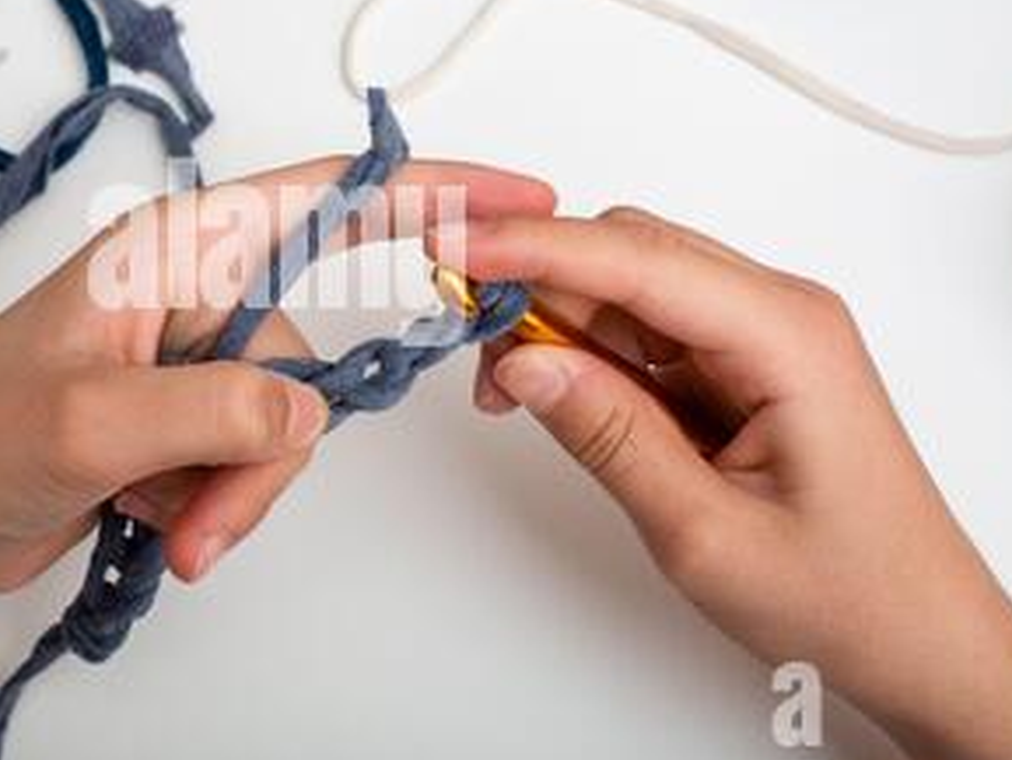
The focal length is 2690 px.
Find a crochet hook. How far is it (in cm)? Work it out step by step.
Position in the image: (572, 337)
Edges: (432, 271), (730, 432)
Apparent span = √((730 - 432)² + (432 - 271)²) = 339 px
Real span ≈ 7.9 cm
Distance from the camera = focal length × real span / apparent span = 2690 × 7.9 / 339 = 62.7 cm
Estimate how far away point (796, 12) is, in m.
0.718
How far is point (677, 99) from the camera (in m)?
0.709
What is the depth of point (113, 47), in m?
0.722
